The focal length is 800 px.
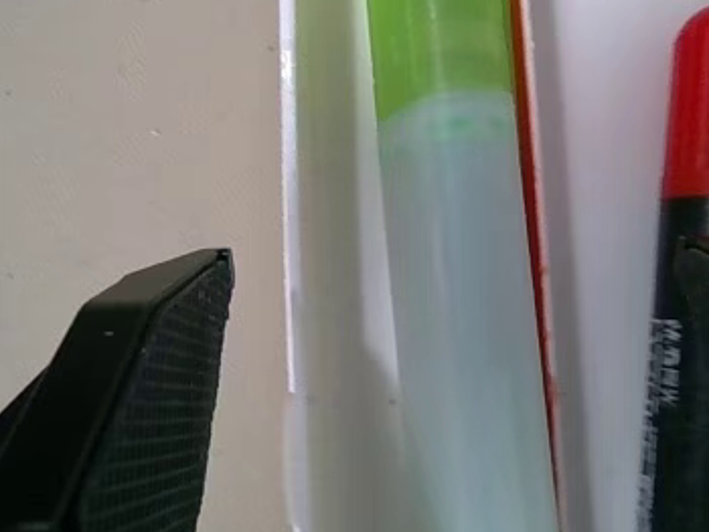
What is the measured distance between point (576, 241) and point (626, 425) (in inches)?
1.30

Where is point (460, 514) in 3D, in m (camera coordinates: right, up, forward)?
(0.016, -0.038, 0.126)

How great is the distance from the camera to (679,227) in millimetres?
131

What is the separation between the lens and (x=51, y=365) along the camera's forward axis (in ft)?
0.238

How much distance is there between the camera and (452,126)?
0.410 feet

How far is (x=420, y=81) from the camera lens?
12.7 centimetres

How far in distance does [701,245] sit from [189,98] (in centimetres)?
9.0

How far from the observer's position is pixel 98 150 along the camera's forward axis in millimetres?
145

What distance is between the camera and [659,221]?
136 millimetres

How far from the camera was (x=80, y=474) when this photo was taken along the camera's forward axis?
2.47 inches

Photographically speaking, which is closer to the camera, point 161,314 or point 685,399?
point 161,314

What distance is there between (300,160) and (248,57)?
2.2 cm

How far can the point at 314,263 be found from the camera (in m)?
0.141

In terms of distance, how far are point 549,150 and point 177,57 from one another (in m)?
0.070

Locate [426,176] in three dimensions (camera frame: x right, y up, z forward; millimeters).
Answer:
(12, 14, 127)

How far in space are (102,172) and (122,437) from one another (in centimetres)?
8.5

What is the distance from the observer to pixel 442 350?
0.126 metres

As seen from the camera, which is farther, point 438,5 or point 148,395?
point 438,5

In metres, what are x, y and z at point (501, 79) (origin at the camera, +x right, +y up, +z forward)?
(0.024, 0.030, 0.128)

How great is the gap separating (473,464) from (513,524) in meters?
0.011
